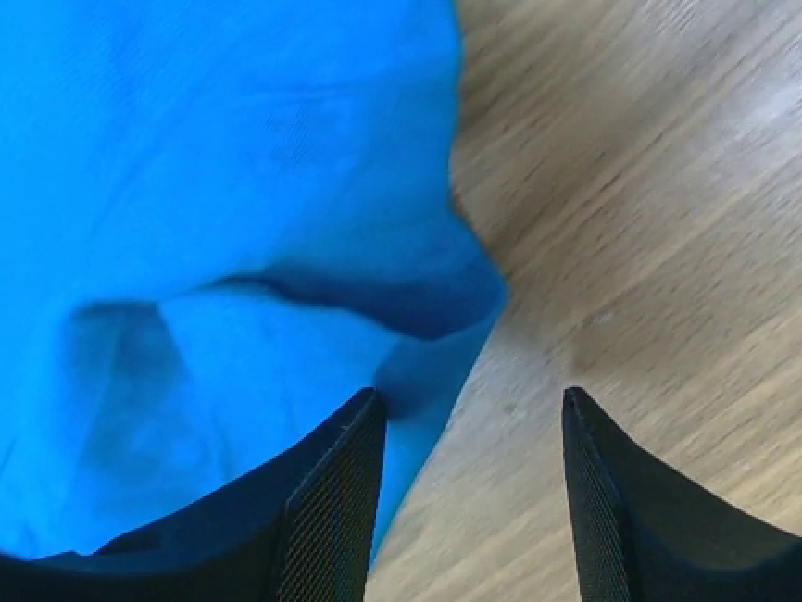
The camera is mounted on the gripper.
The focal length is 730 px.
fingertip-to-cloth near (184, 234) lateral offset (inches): left by 2.3
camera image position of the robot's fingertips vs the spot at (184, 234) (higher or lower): lower
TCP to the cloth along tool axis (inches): 1.1
